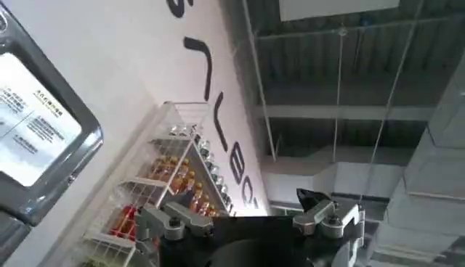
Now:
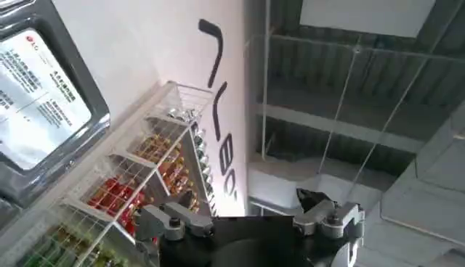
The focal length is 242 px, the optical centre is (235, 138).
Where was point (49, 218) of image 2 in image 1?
[76, 256]
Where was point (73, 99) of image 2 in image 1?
[60, 114]
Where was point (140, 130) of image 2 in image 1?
[146, 153]
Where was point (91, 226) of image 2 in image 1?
[115, 255]
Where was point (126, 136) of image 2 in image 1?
[134, 162]
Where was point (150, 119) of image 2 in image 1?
[153, 141]
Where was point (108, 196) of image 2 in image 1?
[127, 222]
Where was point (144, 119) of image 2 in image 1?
[149, 142]
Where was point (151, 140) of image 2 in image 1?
[159, 161]
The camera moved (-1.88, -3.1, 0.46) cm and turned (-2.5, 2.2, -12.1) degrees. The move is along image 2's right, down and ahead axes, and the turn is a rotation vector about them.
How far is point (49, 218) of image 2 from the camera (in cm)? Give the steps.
Same point in image 1: (76, 256)
Lens distortion: small
Corrected for the turn = (76, 256) rotated by (2.5, -2.2, 12.1) degrees = (45, 209)
Disparity in y = 209 - 218 = -9 px, too small to triangulate
Depth ≈ 82.2 cm
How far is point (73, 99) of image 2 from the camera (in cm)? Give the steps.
Same point in image 1: (60, 114)
Lens distortion: small
Corrected for the turn = (60, 114) rotated by (2.5, -2.2, 12.1) degrees = (54, 64)
Disparity in y = 64 - 99 = -35 px
Pixels from centre = 64 - 138 = -74 px
Depth = (focal length · move down - pixels from centre · move ahead) / disparity = (242 · (-3.1) - (-74) · 0.46) / (-35) = (-750.2 - (-34.04)) / (-35) = -716.16 / (-35) = 20.5 cm
